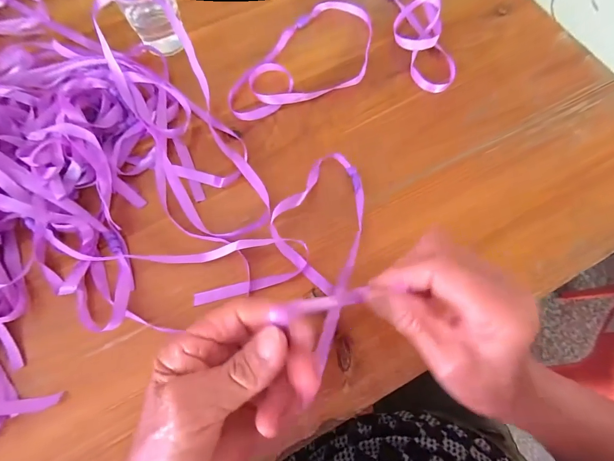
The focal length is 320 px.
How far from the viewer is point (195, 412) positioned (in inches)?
5.83

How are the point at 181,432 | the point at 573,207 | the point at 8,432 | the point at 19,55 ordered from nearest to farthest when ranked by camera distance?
the point at 181,432
the point at 8,432
the point at 573,207
the point at 19,55

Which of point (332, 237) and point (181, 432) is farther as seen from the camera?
point (332, 237)

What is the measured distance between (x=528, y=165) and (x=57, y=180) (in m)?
0.431

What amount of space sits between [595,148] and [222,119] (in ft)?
1.221

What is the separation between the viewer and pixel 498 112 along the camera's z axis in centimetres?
32.8

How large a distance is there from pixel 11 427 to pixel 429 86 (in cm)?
47.6

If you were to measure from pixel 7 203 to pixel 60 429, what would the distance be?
18.7 centimetres

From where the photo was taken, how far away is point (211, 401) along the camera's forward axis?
0.493 feet

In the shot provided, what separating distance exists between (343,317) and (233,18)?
1.226 ft

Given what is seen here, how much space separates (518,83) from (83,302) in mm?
470

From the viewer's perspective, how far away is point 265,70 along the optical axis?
34.4 centimetres

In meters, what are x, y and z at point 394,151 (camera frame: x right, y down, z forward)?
(0.089, -0.079, 0.324)

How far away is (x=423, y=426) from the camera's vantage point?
0.325 metres

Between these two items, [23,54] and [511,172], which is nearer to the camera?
[511,172]

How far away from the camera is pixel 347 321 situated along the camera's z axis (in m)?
0.263

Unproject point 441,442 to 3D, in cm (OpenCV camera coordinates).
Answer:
(13.0, 20.5, 29.8)

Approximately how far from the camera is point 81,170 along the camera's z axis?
12.07 inches

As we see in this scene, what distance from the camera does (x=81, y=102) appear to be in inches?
12.81

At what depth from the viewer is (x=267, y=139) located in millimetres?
329

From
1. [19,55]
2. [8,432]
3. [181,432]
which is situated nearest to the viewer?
[181,432]

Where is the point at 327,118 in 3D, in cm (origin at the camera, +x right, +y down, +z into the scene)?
(2.2, -11.3, 33.2)
